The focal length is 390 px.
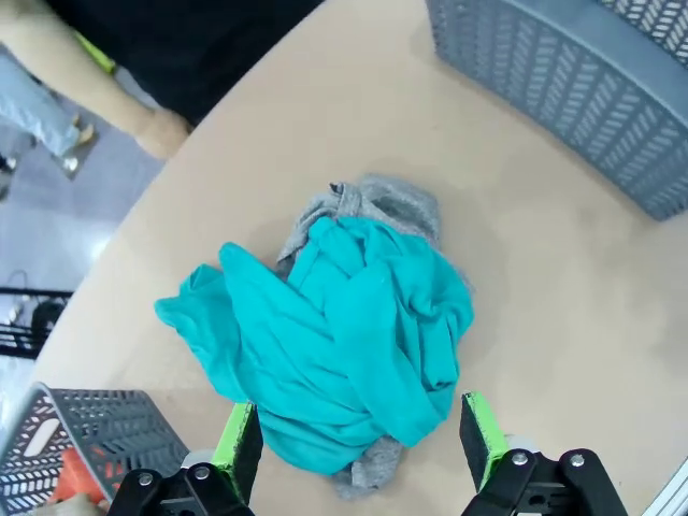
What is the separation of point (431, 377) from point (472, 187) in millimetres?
167

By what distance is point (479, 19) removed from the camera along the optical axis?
23.2cm

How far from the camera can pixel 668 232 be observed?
0.871 ft

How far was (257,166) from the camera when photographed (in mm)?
352

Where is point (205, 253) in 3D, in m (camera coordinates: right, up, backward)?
(-0.137, 0.023, -0.351)

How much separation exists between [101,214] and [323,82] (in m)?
1.587

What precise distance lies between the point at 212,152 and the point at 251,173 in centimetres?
5.6

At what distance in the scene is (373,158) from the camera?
33.0 cm

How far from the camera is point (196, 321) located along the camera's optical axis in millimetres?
304

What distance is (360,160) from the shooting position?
0.332 meters

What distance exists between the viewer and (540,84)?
0.252m

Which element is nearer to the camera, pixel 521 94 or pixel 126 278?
pixel 521 94

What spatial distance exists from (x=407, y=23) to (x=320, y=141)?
165mm

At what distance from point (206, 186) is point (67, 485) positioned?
34.4 cm

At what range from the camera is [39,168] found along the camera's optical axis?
1.683 meters

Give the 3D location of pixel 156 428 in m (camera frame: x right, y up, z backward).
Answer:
(-0.182, -0.142, -0.316)

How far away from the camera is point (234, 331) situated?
306 millimetres

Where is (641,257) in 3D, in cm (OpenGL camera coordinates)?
(25.2, 1.7, -27.0)

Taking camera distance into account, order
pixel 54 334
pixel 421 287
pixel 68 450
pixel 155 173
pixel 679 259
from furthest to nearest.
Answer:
pixel 155 173
pixel 54 334
pixel 68 450
pixel 679 259
pixel 421 287

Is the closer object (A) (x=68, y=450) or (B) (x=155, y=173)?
(A) (x=68, y=450)

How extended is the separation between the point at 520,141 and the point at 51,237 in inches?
82.65

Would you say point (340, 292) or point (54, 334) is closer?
point (340, 292)

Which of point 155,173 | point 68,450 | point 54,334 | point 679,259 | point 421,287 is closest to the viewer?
point 421,287
